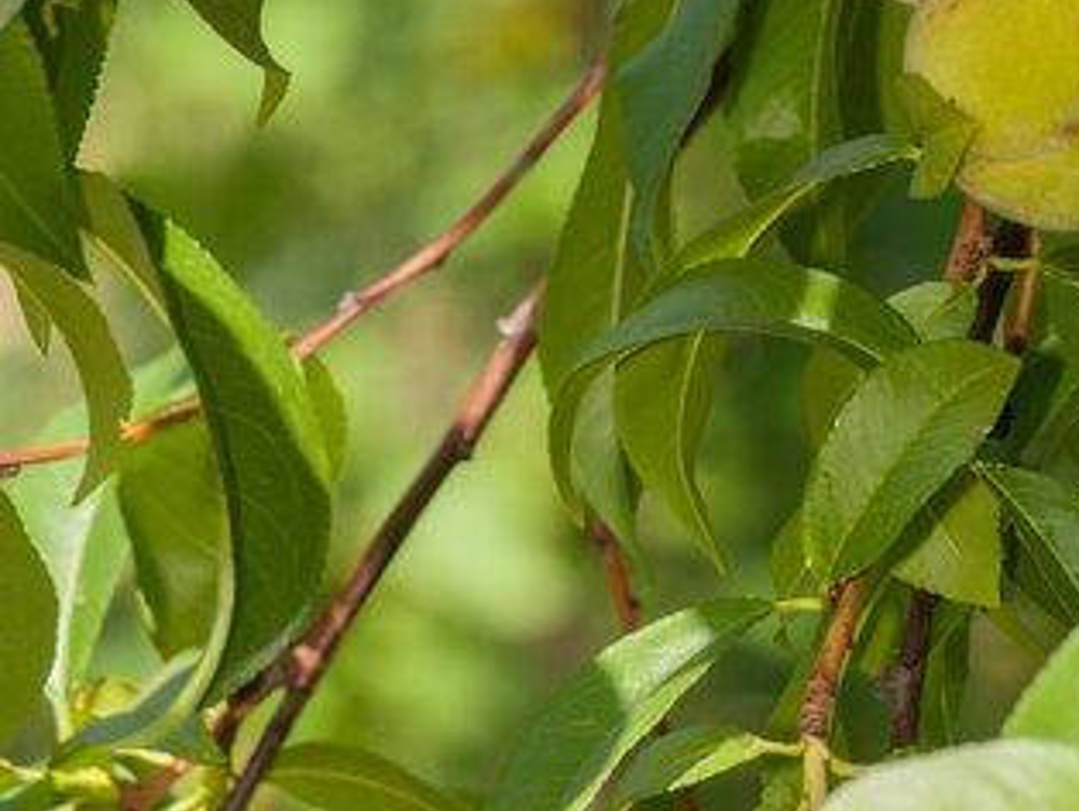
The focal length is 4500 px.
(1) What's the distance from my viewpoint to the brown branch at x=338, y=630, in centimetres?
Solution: 73.9 cm.
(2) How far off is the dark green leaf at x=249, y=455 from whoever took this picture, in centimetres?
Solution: 64.4 cm.
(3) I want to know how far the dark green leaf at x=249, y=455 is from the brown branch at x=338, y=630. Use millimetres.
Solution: 103 mm.
